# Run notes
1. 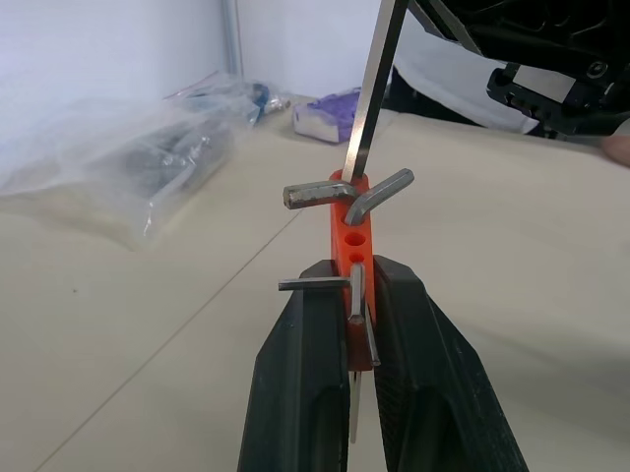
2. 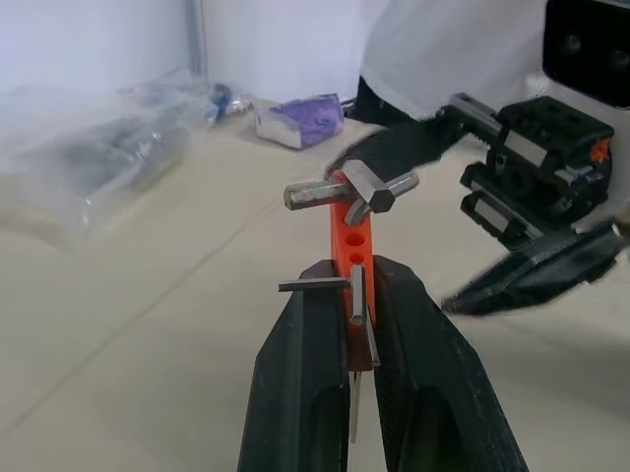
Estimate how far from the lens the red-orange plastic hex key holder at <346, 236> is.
about 89 millimeters
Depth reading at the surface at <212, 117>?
about 595 millimeters
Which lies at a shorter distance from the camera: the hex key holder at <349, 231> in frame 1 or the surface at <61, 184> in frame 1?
the hex key holder at <349, 231> in frame 1
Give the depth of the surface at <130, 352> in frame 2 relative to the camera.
about 272 millimeters
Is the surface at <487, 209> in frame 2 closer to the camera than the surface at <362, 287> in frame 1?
no
